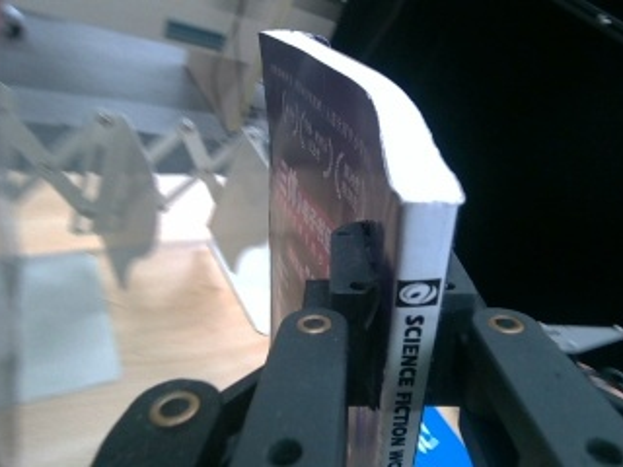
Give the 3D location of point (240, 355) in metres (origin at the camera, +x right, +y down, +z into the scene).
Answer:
(-0.068, 0.118, 0.414)

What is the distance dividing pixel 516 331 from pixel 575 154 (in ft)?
4.223

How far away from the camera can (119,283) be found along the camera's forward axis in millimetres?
390

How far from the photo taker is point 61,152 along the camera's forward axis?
1.124ft

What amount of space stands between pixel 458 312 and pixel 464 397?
0.016 m

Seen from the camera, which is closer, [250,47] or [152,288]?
[152,288]

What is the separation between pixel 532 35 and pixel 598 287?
74.4cm

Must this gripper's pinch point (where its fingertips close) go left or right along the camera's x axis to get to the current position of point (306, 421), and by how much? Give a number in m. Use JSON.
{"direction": "left", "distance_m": 0.018}

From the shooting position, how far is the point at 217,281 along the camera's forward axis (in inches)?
18.40

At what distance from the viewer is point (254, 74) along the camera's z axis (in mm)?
1788

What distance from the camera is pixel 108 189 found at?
0.374 meters

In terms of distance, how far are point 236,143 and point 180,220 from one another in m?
0.138

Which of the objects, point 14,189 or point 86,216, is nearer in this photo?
point 14,189

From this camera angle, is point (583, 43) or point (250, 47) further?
point (250, 47)

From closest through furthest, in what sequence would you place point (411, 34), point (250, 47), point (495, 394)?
1. point (495, 394)
2. point (411, 34)
3. point (250, 47)

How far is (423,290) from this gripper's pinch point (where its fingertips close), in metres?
0.047

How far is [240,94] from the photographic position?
1840mm

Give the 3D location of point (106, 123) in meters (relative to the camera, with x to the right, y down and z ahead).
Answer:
(-0.160, -0.086, 0.341)

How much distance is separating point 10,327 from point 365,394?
0.358 meters

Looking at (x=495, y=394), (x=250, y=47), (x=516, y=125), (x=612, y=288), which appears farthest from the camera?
(x=250, y=47)

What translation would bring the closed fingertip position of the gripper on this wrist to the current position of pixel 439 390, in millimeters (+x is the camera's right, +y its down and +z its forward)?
(7, 22, -35)

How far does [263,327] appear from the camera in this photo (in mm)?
447

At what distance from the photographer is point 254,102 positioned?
6.466 feet

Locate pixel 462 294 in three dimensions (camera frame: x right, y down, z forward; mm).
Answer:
(28, 11, 76)

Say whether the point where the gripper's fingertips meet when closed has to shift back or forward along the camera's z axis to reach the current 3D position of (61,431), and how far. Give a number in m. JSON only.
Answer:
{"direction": "forward", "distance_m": 0.197}

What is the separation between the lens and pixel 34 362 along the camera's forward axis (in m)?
0.332

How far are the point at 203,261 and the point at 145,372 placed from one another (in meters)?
0.145
